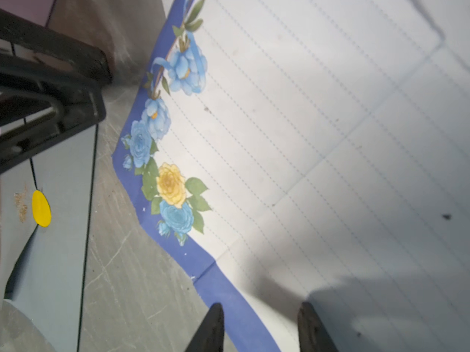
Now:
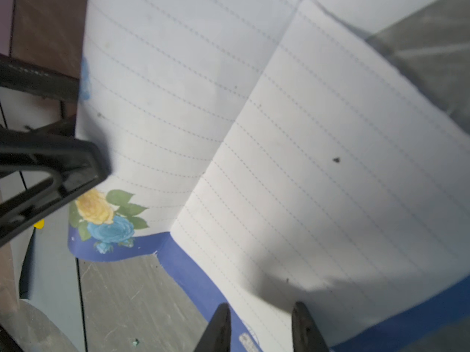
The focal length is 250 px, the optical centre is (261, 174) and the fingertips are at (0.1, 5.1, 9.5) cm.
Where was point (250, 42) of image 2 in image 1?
[371, 82]
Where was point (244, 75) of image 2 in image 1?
[353, 113]
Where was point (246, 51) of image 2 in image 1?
[362, 88]
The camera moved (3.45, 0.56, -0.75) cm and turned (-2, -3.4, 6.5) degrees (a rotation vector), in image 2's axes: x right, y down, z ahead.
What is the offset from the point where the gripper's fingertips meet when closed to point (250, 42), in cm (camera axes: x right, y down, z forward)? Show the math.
In image 1: (371, 82)
Lens distortion: small
Corrected for the turn = (371, 82) rotated by (2, 3.4, -6.5) degrees = (379, 56)
Disparity in x = 379 − 250 = 129 px
Pixels from centre = 379 − 261 = 118 px
Depth = (focal length × move right − pixels from centre × move ahead) / disparity = (250 × 3.45 − 118 × (-0.75)) / 129 = (862.5 − (-88.5)) / 129 = 951 / 129 = 7.4 cm
Right of the camera ≈ -0.3 cm
Down from the camera ≈ -3.6 cm
Offset = (right, down, depth) − fingertips = (-0.3, -3.6, 7.4) − (0.1, 5.1, 9.5) = (-0.4, -8.7, -2.1) cm
Between the fingers? no
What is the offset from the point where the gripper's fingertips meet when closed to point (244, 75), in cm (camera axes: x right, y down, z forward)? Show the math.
In image 1: (353, 113)
Lens distortion: small
Corrected for the turn = (353, 113) rotated by (2, 3.4, -6.5) degrees = (363, 91)
Disparity in x = 363 − 244 = 119 px
Pixels from centre = 363 − 261 = 102 px
Depth = (focal length × move right − pixels from centre × move ahead) / disparity = (250 × 3.45 − 102 × (-0.75)) / 119 = (862.5 − (-76.5)) / 119 = 939 / 119 = 7.9 cm
Right of the camera ≈ -0.5 cm
Down from the camera ≈ -2.9 cm
Offset = (right, down, depth) − fingertips = (-0.5, -2.9, 7.9) − (0.1, 5.1, 9.5) = (-0.6, -8.0, -1.6) cm
Between the fingers? no
